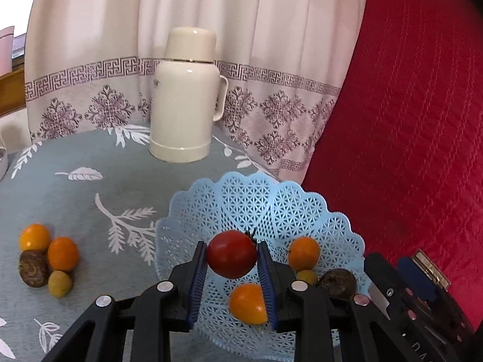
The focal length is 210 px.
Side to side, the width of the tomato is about 2.8 cm.
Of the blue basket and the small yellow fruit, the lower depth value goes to the small yellow fruit.
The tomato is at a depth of 10.9 cm.
